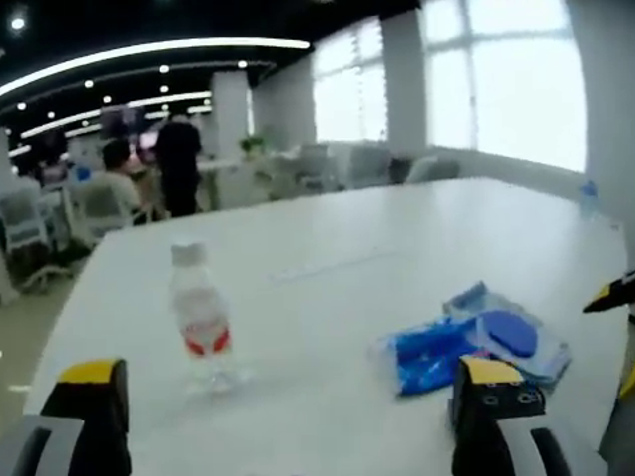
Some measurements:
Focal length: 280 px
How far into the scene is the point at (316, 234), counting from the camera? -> 0.75 m.
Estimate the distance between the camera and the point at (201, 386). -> 0.27 m.
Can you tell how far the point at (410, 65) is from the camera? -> 2.65 m.
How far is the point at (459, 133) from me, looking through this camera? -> 2.42 m.
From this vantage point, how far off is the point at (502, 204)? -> 1.09 m.
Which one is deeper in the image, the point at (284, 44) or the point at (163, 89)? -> The point at (163, 89).
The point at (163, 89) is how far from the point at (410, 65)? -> 5.25 m.
